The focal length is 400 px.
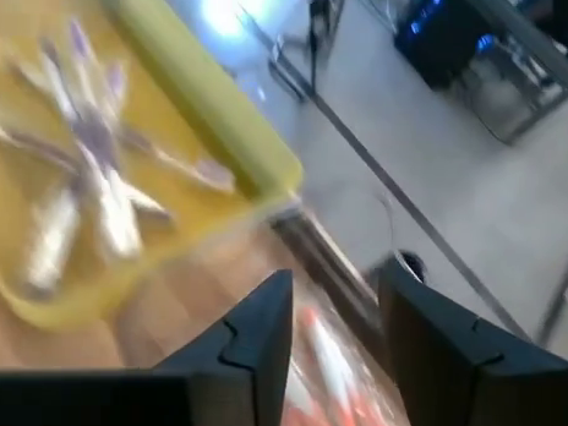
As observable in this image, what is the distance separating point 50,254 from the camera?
230 mm

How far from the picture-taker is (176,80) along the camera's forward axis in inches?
13.37

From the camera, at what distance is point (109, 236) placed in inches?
9.36

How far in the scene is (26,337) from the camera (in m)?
0.22

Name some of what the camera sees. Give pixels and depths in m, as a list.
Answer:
- yellow tray [65,178]: 0.266 m

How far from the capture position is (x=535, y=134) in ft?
9.26

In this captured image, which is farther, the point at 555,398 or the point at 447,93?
the point at 447,93

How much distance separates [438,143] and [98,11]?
2131 mm

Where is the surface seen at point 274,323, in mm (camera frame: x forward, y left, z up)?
(73, 2, -20)

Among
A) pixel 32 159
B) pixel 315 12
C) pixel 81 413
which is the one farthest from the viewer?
pixel 315 12

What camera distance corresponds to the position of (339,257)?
0.31m

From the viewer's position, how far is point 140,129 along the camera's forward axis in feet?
1.04

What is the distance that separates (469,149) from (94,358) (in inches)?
97.04

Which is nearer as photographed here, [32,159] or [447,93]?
[32,159]

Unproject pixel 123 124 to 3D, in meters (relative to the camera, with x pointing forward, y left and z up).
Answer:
(0.299, 0.118, 0.066)

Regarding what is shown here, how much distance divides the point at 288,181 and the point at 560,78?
8.124 feet

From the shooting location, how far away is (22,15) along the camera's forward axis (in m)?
0.32

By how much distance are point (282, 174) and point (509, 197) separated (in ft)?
7.69
